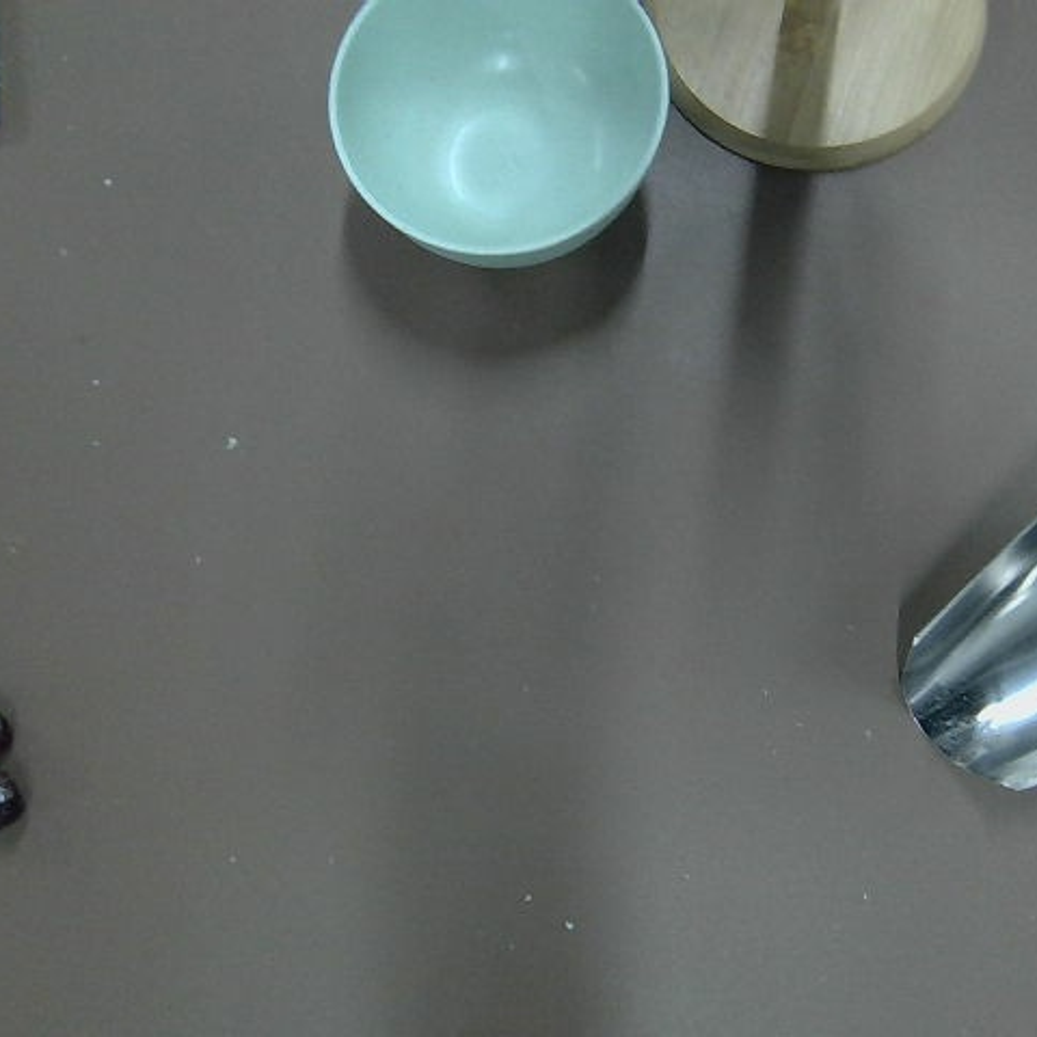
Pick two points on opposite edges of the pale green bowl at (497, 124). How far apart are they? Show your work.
Real size ~ 12.8 cm
Opposite edges: (333, 133), (660, 133)
Apparent size = 660 - 333 = 327 px
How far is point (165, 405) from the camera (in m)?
0.441
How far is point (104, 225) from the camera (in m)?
0.455
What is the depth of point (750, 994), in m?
0.392
